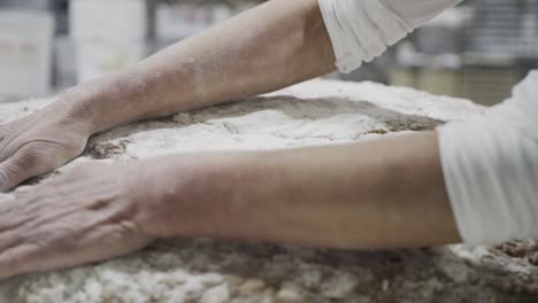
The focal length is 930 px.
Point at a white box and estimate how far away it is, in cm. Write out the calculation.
Pixel: (105, 57)
Edges: (76, 62), (145, 49)
Span in the image = √((145 - 76)² + (62 - 49)²) = 70 px
True span ≈ 29.0 cm
Distance = focal length · true span / span in the image = 930 · 29.0 / 70 = 385.3 cm
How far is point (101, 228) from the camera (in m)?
1.511
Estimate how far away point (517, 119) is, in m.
1.457
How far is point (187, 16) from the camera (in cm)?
410.4
